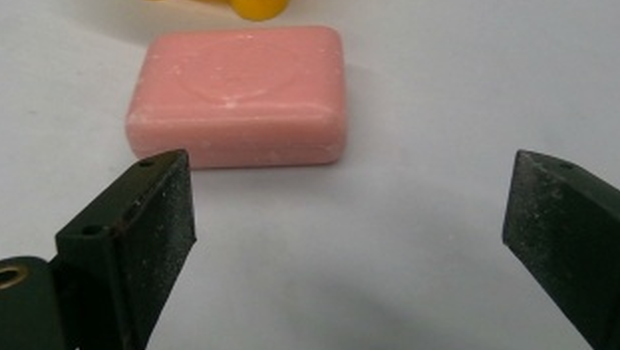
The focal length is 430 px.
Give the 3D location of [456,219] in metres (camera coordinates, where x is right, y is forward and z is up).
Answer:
(0.051, 0.150, -0.016)

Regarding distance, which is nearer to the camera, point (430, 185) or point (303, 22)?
point (430, 185)

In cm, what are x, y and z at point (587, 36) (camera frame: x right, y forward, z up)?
(12.9, 19.6, 6.4)

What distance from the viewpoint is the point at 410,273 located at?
14.1 centimetres

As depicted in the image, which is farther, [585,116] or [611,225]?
[585,116]

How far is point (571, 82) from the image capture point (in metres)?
0.181

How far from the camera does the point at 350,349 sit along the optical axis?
0.426 feet

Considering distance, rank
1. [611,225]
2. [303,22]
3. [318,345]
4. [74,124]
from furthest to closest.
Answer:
[303,22] > [74,124] > [318,345] > [611,225]

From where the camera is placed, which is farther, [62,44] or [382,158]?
[62,44]

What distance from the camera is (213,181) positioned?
164 millimetres

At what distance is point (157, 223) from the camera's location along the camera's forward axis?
0.082 meters

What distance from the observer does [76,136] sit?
180mm

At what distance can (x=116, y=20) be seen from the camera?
220 mm

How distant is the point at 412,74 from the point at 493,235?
0.079 m

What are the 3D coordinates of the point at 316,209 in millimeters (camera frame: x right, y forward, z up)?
(3, 155, -12)

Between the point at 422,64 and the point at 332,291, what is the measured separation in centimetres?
10.9

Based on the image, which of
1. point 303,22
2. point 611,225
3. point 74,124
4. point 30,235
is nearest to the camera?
point 611,225

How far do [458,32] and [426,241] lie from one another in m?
0.109

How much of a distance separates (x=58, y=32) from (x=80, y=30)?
1.1 cm

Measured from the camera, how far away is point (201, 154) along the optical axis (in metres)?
0.152

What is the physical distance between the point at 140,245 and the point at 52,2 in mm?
220

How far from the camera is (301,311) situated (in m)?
0.137
